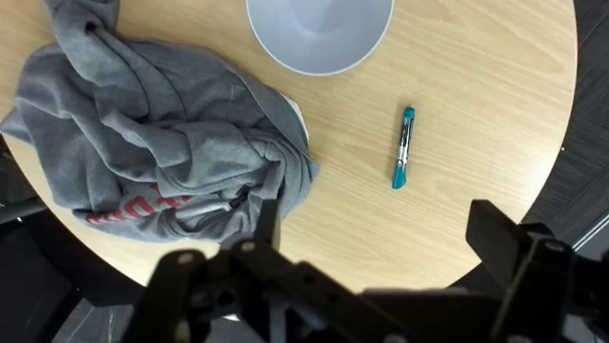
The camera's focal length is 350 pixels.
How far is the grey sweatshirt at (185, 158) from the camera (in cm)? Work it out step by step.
Actual size ≈ 42.0 cm
Opposite edges: (23, 69), (287, 214)
Size in pixels = √((287 - 23)² + (214 - 69)²) = 301 px
Distance from the camera = focal length × actual size / size in pixels = 350 × 42.0 / 301 = 48.8 cm
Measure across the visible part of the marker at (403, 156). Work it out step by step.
Actual size ≈ 13.1 cm
Opposite edges: (398, 188), (411, 107)
Size in pixels = √((411 - 398)² + (188 - 107)²) = 82 px
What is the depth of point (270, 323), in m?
0.100
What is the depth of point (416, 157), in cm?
55.0
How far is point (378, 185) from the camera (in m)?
0.580
